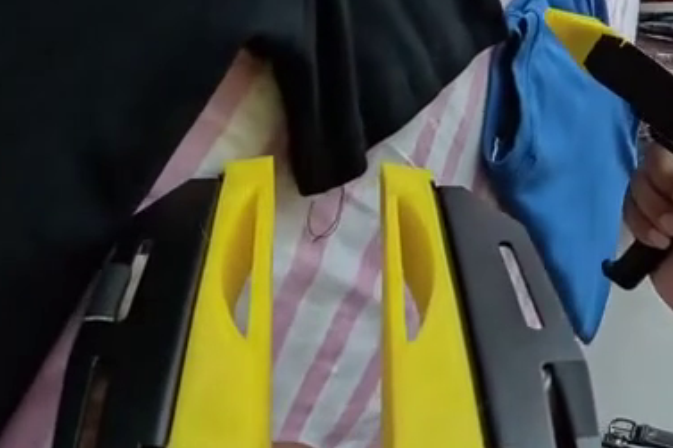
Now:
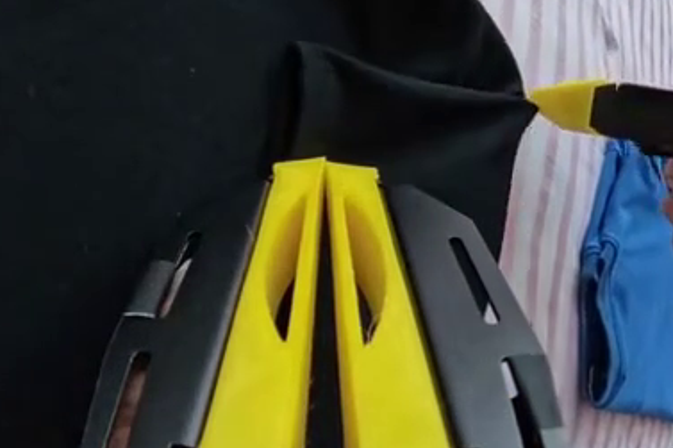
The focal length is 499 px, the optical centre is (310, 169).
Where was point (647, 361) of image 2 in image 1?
[562, 193]
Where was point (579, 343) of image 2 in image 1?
[491, 102]
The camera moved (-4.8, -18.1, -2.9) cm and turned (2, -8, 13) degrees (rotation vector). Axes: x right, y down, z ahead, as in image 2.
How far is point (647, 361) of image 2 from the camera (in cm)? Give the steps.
In image 1: (562, 193)
Lens distortion: too large to triangulate
Estimated depth ≈ 34.7 cm
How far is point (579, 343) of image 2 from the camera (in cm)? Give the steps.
In image 1: (491, 102)
Lens distortion: too large to triangulate
Estimated depth ≈ 30.6 cm
